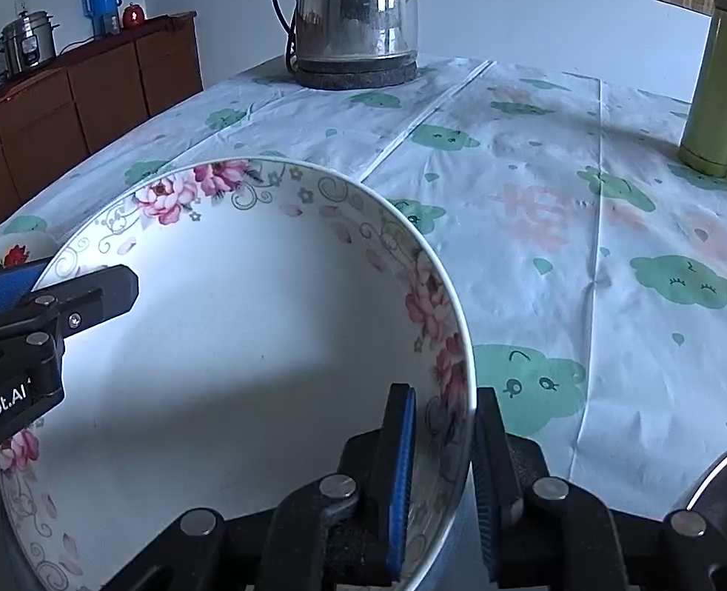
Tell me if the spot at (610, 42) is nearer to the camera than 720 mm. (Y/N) N
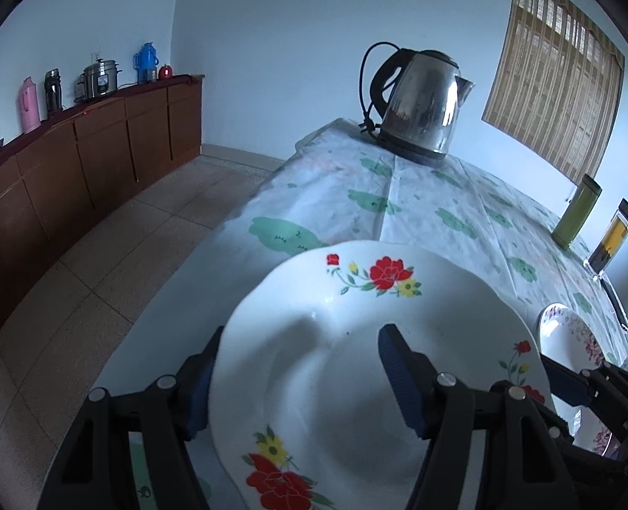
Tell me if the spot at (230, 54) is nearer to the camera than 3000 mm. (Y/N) Y
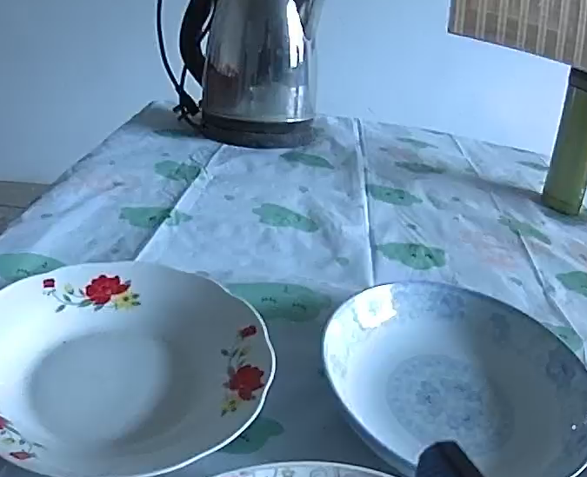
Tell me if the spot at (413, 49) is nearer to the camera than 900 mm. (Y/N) N
